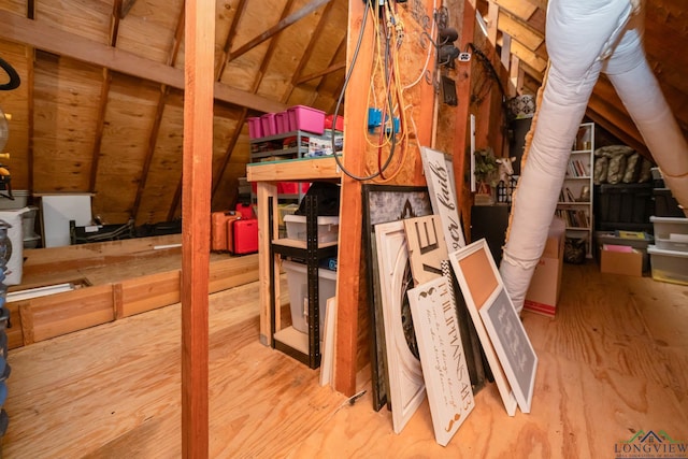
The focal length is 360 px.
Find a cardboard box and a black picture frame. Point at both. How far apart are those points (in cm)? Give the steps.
Cardboard box: pixel (547, 275), depth ≈ 227.0 cm
Black picture frame: pixel (372, 216), depth ≈ 148.8 cm
Difference across the image ≈ 123.2 cm
Depth difference = 227.0 - 148.8 = 78.2 cm
Total distance = sqrt(difference across the image^2 + depth difference^2) = sqrt(123.2^2 + 78.2^2) = 145.9 cm
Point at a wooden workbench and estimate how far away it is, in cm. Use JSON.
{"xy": [263, 215], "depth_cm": 181.9}
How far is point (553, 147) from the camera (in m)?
1.618
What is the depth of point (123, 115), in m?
3.060
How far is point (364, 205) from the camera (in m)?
1.456
